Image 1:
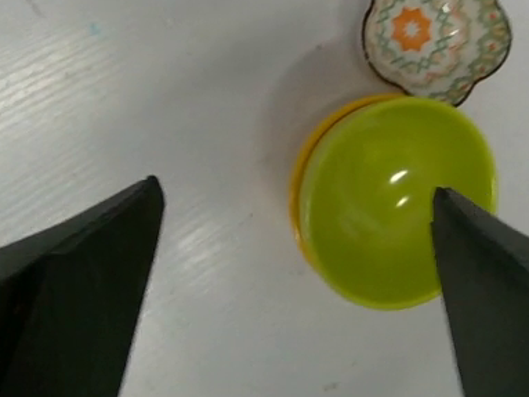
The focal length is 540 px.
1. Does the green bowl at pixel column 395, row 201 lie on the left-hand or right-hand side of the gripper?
Right.
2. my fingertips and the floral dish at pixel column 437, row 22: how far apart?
Approx. 23.5 cm.
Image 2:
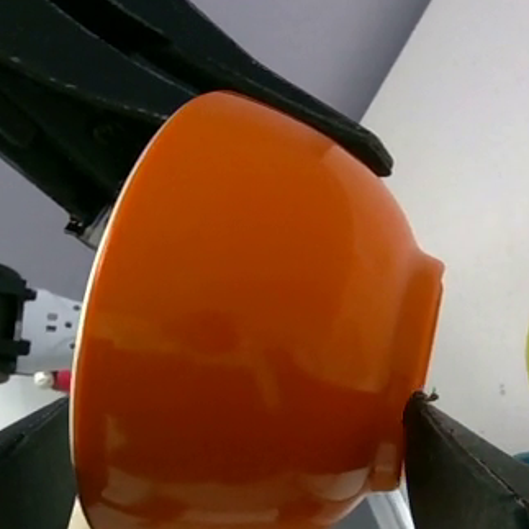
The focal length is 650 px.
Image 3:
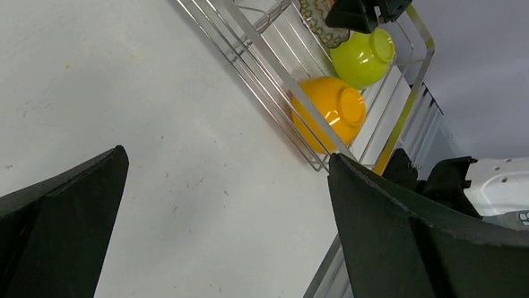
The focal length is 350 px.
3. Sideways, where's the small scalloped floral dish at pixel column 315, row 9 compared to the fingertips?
10.7 cm right.
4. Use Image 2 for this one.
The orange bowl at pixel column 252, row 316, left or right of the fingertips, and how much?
0.3 cm right.
